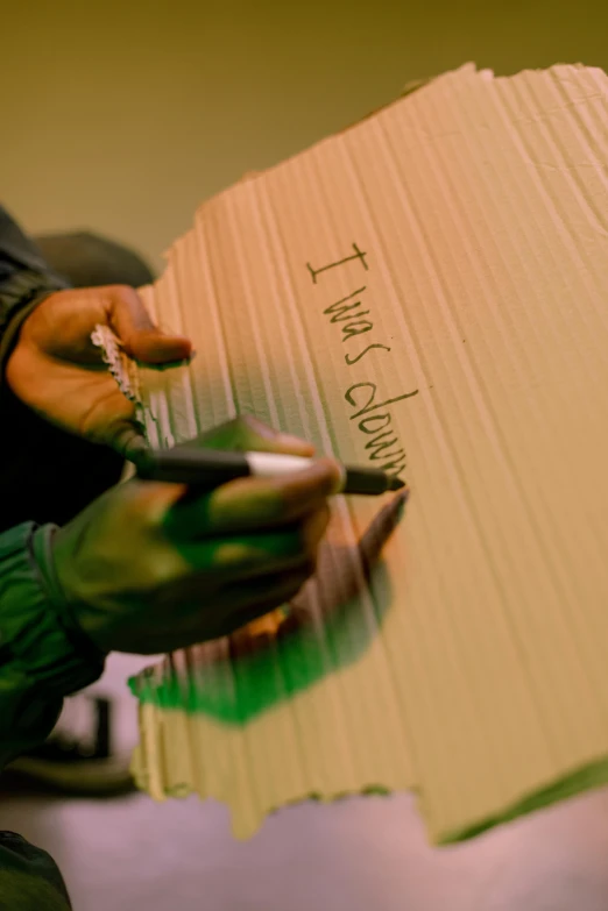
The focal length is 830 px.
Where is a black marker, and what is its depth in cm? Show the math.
Position in the image: (248, 467)
Edge pixels: (136, 462), (402, 481)
Span in the image = √((402 − 136)² + (481 − 462)²) = 267 px
True span ≈ 12.5 cm
Distance from the camera = focal length × true span / span in the image = 830 × 12.5 / 267 = 38.9 cm
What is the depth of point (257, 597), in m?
0.425
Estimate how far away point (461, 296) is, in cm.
46.2
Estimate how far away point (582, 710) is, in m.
0.353
